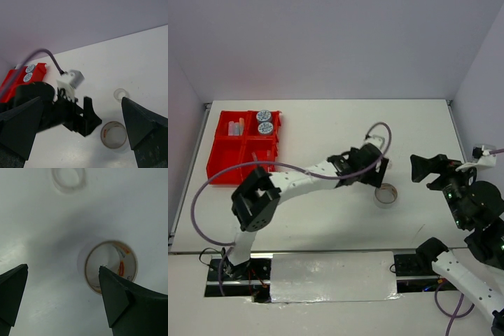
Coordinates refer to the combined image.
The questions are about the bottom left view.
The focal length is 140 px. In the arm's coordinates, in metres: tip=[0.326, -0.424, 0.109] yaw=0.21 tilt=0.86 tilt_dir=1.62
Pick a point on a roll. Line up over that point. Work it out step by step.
Roll: at (111, 266)
Going straight down, the gripper lands at: (55, 260)
Gap right in the picture ≈ 0.103 m
Gap up in the picture ≈ -0.011 m
Picture right, in the arm's axes = (cos(yaw), sin(yaw)) = (cos(0.21), sin(0.21)) = (0.978, 0.208)
Picture up, in the arm's axes = (-sin(yaw), cos(yaw)) = (-0.208, 0.978)
Move = gap right × picture right + gap up × picture up = 0.103 × (0.978, 0.208) + (-0.011) × (-0.208, 0.978) = (0.103, 0.011) m
Target = tip + move = (0.326, -0.424) + (0.103, 0.011) = (0.429, -0.413) m
Length of the move = √(0.103² + 0.011²) = 0.104 m
Already lined up (within 0.02 m)? 0.104 ≥ 0.02, so no
